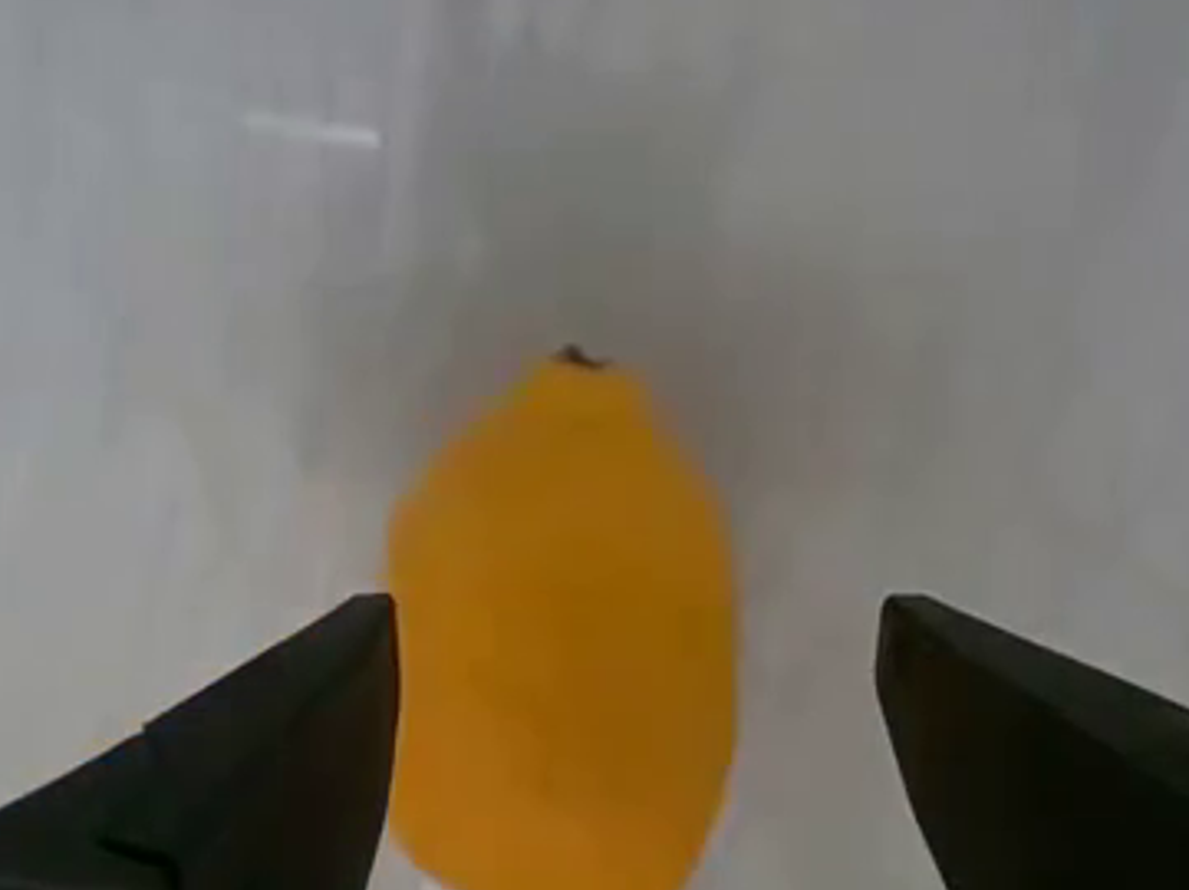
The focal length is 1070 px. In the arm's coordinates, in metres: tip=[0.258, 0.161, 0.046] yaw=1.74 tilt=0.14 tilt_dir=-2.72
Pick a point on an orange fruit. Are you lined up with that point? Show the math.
Orange fruit: pixel (564, 644)
Where the gripper would land: (649, 625)
Offset right in the image ~ -0.009 m
Offset up in the image ~ -0.001 m
Image right, in the arm's axes = (cos(yaw), sin(yaw)) = (cos(1.74), sin(1.74)) = (-0.168, 0.986)
Image up, in the arm's axes = (-sin(yaw), cos(yaw)) = (-0.986, -0.168)
Move = offset right * image right + offset up * image up = -0.009 * (-0.168, 0.986) + (-0.001) * (-0.986, -0.168) = (0.002, -0.009) m
Goal = tip + move = (0.258, 0.161) + (0.002, -0.009) = (0.260, 0.152) m
Length of the move = sqrt(0.002**2 + (-0.009)**2) = 0.009 m
Lined up (within 0.02 m)? 0.009 < 0.02, so yes
